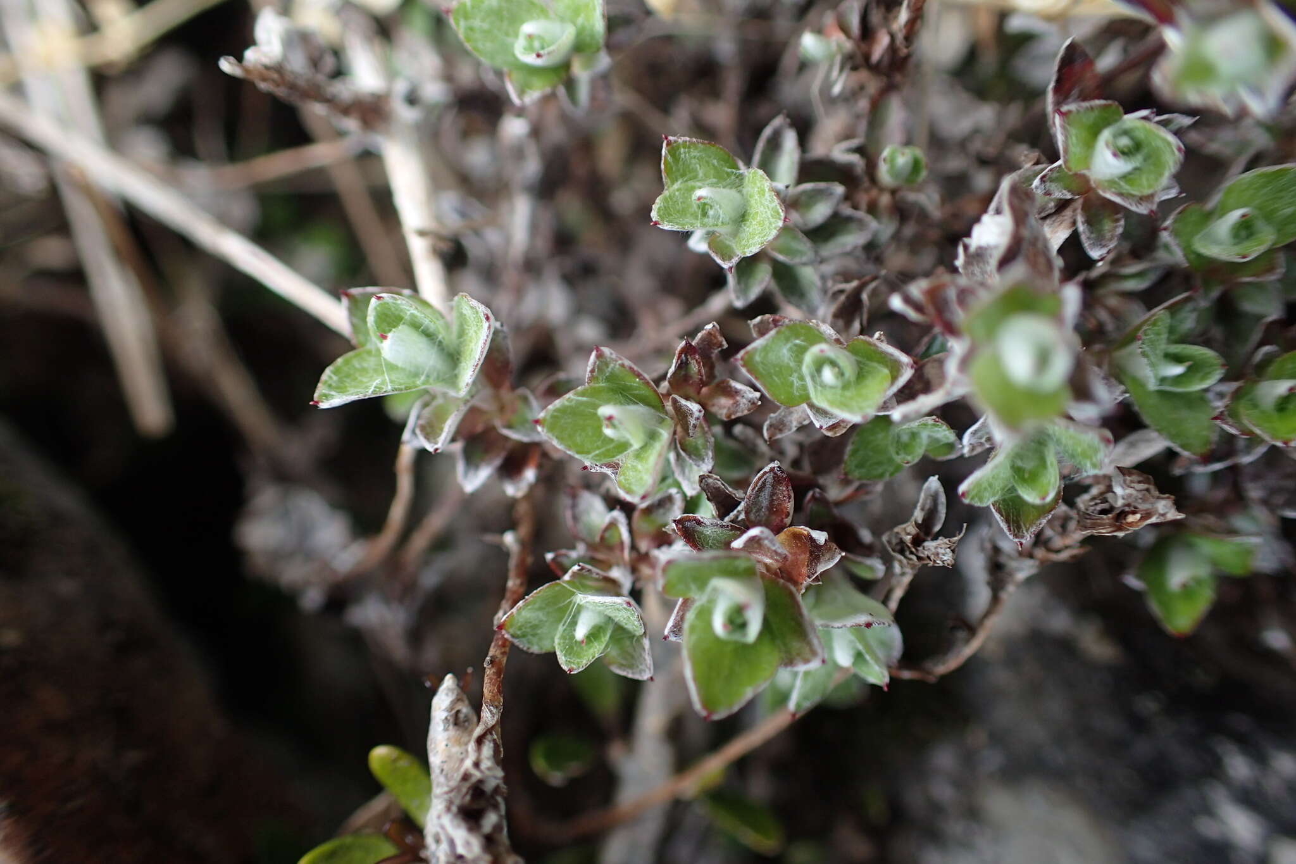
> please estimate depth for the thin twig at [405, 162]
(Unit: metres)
~0.068 m.
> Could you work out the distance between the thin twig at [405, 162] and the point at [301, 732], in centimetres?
~5.1 cm.
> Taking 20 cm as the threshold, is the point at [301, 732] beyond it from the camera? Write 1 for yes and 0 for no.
0
